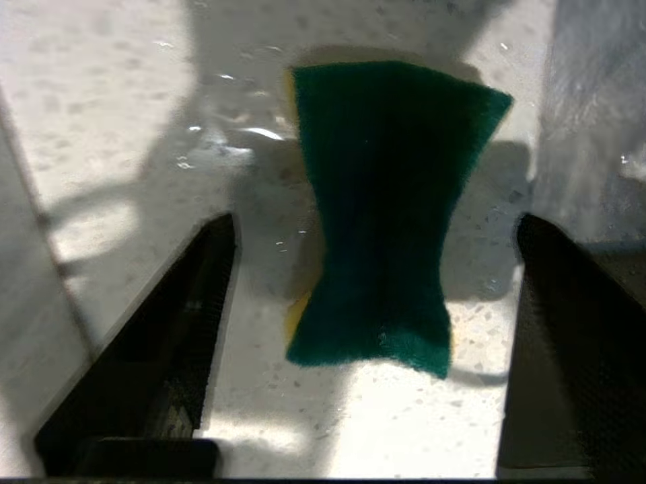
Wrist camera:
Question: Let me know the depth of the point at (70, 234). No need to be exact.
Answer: 15 cm

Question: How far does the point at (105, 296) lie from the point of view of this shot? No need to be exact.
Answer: 16 cm

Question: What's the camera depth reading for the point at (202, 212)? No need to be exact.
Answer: 14 cm

